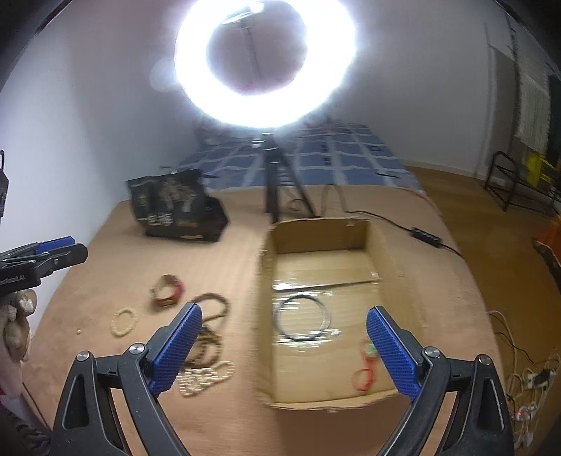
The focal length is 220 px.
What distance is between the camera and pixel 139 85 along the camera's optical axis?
1.812 ft

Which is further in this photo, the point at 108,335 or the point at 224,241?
the point at 224,241

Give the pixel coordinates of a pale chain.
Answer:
[205, 379]

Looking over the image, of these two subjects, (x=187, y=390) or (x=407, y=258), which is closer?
(x=187, y=390)

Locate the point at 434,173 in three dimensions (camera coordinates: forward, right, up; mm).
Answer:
(1364, 1229, 569)

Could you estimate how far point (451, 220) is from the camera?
92.1 cm

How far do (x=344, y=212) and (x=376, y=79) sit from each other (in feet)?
4.343

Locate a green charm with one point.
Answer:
(371, 350)

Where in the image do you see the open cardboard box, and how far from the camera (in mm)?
(327, 269), 332 mm

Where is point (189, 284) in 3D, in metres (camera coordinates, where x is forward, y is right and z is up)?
(0.343, -0.160, -0.069)

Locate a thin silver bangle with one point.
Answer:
(303, 317)

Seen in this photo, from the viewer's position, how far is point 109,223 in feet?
1.760

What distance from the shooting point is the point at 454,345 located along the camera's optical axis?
205 mm

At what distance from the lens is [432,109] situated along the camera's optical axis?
3.576ft

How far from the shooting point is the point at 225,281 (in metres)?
0.343

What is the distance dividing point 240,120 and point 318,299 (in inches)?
11.65

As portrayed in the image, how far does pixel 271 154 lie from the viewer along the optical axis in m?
0.336

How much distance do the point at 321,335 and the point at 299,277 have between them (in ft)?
0.324

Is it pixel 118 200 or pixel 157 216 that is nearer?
pixel 157 216

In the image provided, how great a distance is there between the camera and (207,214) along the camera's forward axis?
0.382m

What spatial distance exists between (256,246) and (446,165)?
1853 millimetres
